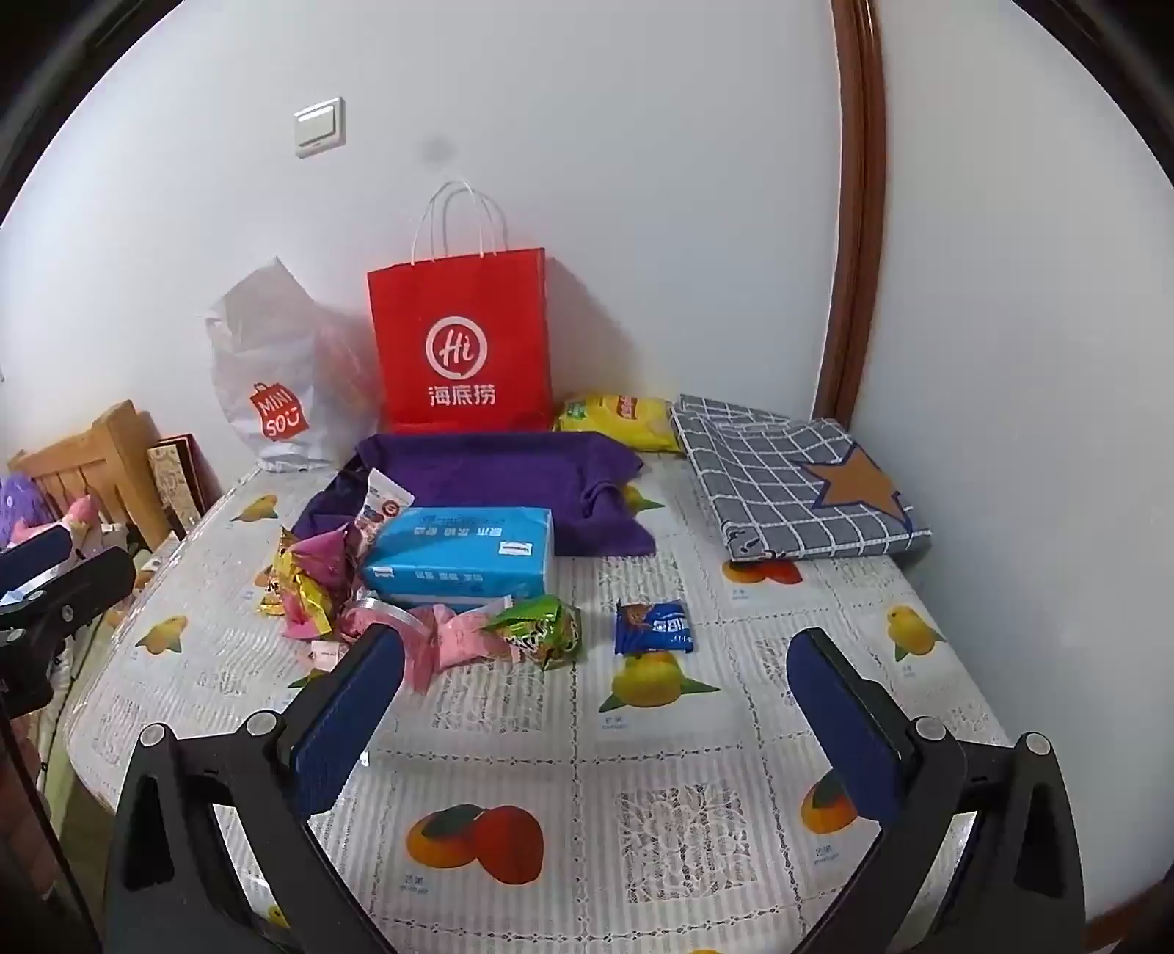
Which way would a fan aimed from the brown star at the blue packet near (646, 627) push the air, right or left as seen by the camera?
left
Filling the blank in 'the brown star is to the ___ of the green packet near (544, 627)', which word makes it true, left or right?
right
